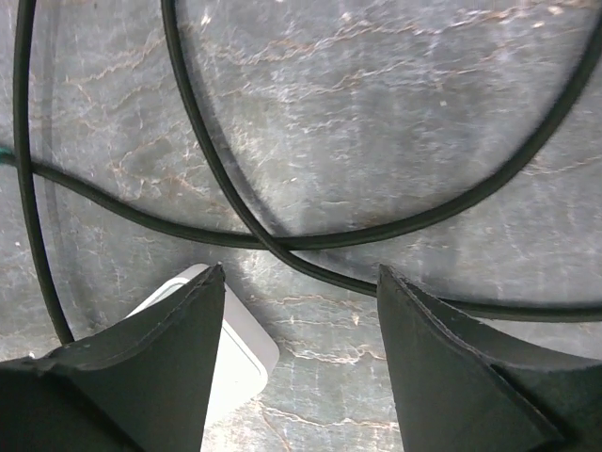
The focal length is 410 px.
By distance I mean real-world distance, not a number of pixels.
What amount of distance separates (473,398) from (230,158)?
0.515 ft

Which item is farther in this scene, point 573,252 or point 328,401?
point 328,401

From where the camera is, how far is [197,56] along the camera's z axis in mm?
189

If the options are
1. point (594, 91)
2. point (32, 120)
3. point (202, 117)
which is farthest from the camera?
point (32, 120)

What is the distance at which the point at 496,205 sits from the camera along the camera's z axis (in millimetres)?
173

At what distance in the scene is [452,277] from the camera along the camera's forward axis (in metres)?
0.184

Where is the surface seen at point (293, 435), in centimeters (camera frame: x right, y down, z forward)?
(-0.4, 11.6, 22.3)

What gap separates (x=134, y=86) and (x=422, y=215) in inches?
5.95

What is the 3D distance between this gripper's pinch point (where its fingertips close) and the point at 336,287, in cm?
5.4

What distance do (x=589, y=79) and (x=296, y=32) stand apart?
0.119 m

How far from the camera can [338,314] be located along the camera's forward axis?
0.201 m

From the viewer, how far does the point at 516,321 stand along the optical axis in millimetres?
182

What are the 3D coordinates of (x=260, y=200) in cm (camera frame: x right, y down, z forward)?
(-2.0, -1.2, 19.7)

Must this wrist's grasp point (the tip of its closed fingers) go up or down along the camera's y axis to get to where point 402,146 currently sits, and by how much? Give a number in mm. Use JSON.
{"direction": "up", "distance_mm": 52}

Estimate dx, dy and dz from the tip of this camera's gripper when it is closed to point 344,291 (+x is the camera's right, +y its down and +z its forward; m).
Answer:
(0.021, 0.014, 0.049)

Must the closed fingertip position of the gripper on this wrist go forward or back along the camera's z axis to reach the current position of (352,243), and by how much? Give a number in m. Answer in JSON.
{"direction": "forward", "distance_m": 0.039}

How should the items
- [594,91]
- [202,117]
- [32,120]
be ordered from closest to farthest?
[594,91] < [202,117] < [32,120]

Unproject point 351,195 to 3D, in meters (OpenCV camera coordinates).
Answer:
(0.023, -0.014, 0.187)

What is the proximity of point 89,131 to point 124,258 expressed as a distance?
69mm

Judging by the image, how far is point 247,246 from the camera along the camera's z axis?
20.1cm

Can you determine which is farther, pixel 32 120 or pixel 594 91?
pixel 32 120

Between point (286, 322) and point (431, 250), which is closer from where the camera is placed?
point (431, 250)

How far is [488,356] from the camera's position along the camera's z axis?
0.068m

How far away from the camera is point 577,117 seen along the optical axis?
15.9 cm

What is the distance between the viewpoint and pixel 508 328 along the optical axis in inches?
7.22

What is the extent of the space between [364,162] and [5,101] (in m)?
0.195
